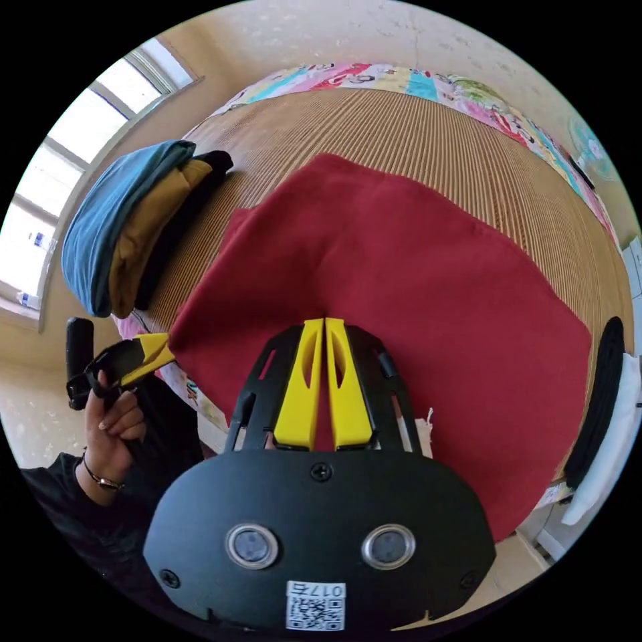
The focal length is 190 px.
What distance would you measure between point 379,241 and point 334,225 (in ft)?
0.225

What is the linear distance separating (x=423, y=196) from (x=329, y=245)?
171 millimetres

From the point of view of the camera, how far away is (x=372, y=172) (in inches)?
9.74

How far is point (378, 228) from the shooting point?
0.225m

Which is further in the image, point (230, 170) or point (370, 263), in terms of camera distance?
point (230, 170)

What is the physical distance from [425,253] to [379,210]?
0.292 feet

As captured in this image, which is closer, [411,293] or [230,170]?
[411,293]

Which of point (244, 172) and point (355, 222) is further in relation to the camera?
point (244, 172)

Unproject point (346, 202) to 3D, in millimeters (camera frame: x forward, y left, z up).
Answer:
(244, -40, 191)

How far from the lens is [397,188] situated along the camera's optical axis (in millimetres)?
220

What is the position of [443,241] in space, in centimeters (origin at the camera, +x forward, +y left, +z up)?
(20.9, -17.0, 12.0)

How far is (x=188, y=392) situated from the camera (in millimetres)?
289

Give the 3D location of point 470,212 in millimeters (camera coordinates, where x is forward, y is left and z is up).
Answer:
(239, -282, 217)

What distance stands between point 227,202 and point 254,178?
3.57 inches

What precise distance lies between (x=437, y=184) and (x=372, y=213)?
205 millimetres

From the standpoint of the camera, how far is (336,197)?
24.7 centimetres

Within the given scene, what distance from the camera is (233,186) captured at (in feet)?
1.194

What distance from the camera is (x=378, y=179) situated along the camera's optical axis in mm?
240

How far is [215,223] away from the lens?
1.148ft

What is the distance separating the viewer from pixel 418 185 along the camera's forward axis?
21.4 centimetres

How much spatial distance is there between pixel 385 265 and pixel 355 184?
0.517 feet
